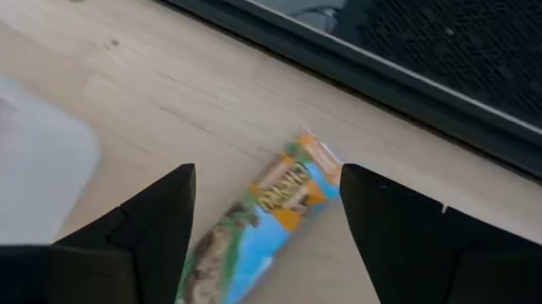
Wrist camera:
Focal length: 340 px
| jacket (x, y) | Not in this picture. |
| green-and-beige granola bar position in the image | (262, 217) |
